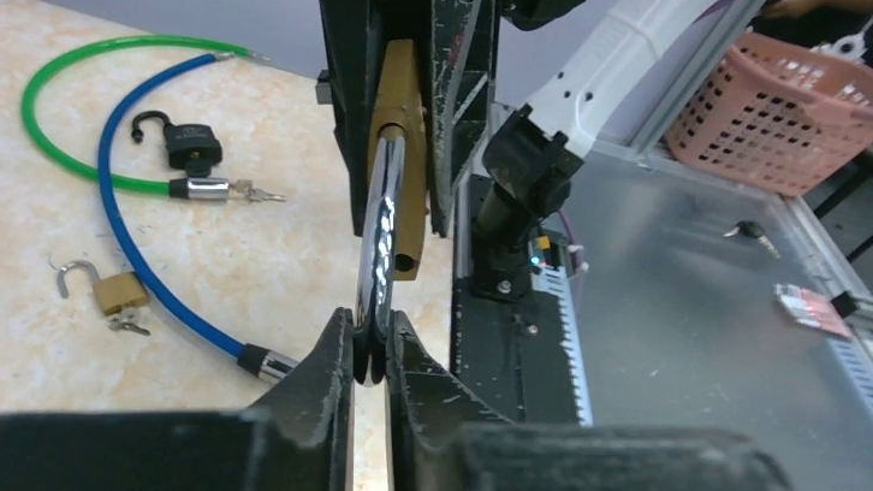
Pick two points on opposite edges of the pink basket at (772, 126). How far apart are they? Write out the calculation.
True size ≈ 23.3 cm
Edges: (755, 185), (795, 47)
Apparent size = √((795 - 755)² + (185 - 47)²) = 144 px
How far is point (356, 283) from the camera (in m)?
0.51
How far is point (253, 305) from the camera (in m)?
0.47
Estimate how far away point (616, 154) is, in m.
0.81
